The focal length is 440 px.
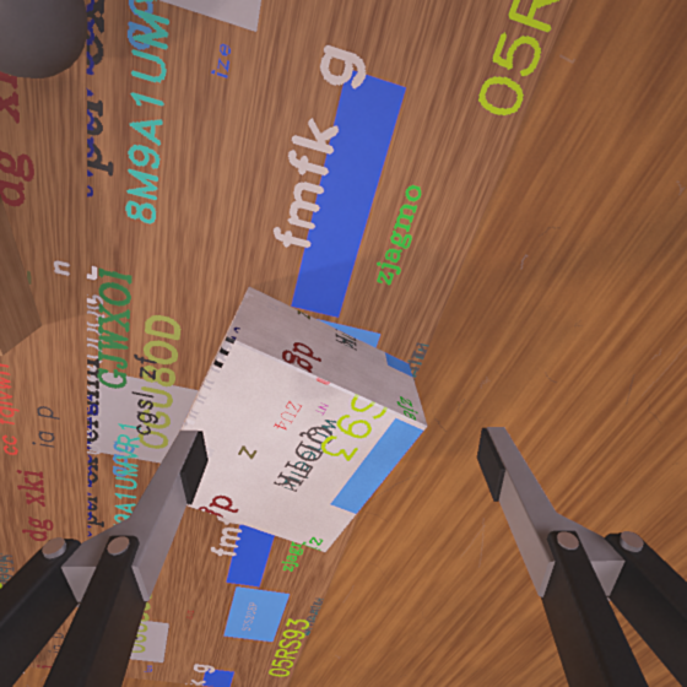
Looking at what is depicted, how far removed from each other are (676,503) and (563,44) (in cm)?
27.0

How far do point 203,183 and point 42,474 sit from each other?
192 millimetres

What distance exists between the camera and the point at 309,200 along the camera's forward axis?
18.0cm

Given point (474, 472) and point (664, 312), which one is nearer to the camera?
point (664, 312)

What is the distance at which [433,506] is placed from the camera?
270mm

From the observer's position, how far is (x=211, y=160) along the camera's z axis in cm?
17.2

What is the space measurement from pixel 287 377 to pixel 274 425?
2.3cm

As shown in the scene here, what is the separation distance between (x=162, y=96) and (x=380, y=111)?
0.081 meters

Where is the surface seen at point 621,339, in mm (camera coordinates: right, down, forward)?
(137, -2, 217)

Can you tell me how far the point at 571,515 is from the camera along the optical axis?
278mm

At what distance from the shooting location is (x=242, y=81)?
0.525 ft

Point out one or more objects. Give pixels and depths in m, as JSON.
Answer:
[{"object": "box", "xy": [299, 423], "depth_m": 0.173}, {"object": "ball", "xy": [41, 36], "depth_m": 0.126}]

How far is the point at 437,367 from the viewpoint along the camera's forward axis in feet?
0.730

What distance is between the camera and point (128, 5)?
0.149m

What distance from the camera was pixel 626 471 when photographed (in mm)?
260

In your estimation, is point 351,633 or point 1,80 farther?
point 351,633

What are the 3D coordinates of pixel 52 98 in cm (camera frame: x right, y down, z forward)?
(-10.7, -9.0, 16.1)

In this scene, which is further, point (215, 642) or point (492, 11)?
point (215, 642)
